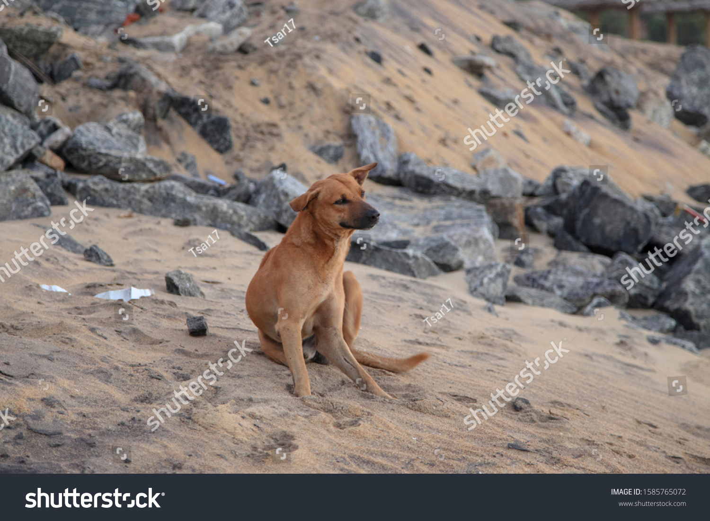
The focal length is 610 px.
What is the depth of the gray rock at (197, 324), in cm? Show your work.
Endpoints: (187, 325), (207, 325)
Real span ≈ 15.6 cm
Span in pixels = 207 - 187 = 20 px
Distance = focal length · real span / span in pixels = 610 · 15.6 / 20 = 475.8 cm
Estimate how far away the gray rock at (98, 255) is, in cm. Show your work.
Endpoints: (82, 253), (113, 262)
Real span ≈ 33.5 cm
Span in pixels = √((113 - 82)² + (262 - 253)²) = 32 px
Distance = focal length · real span / span in pixels = 610 · 33.5 / 32 = 638.6 cm
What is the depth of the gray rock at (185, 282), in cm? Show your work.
Endpoints: (166, 288), (203, 292)
Real span ≈ 34.7 cm
Span in pixels = √((203 - 166)² + (292 - 288)²) = 37 px
Distance = focal length · real span / span in pixels = 610 · 34.7 / 37 = 572.1 cm
